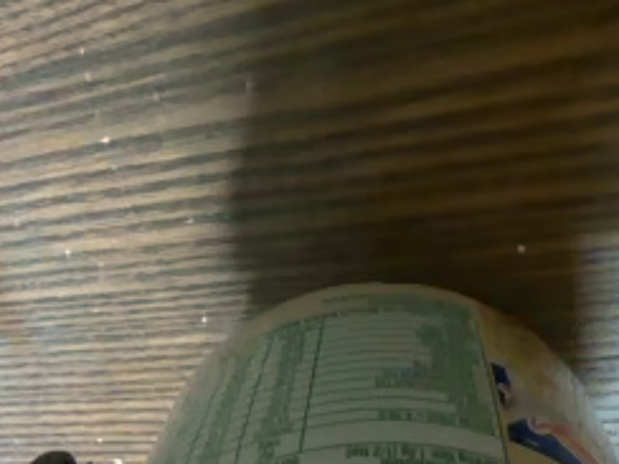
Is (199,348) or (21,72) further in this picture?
(199,348)

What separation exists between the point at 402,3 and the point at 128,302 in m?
0.080

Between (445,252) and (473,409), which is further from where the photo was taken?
(445,252)

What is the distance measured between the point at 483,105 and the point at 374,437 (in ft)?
0.159

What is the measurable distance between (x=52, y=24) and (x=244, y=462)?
7.3 cm

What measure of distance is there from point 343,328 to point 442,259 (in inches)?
1.22

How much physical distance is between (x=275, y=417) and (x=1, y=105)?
0.251 ft

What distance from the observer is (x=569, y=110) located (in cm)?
10.4

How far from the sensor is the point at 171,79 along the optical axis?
121 millimetres

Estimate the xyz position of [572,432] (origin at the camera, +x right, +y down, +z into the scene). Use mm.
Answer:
(29, 22, 90)

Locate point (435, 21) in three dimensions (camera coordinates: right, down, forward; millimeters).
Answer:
(16, -27, 102)

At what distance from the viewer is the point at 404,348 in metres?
0.094

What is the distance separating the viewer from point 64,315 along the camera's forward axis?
163mm

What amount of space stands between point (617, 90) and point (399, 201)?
0.118ft

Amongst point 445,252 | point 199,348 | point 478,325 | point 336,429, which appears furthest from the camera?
point 199,348

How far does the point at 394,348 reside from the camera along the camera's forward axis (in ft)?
0.309

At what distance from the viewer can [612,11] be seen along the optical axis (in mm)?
94

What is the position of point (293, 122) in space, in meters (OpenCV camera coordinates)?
(-0.002, -0.016, 0.119)

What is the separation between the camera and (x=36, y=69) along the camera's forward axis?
0.128 metres

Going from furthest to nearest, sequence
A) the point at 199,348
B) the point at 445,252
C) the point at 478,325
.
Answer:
the point at 199,348, the point at 445,252, the point at 478,325

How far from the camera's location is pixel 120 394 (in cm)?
17.3

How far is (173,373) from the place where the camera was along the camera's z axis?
16.3 centimetres

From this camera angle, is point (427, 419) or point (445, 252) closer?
point (427, 419)
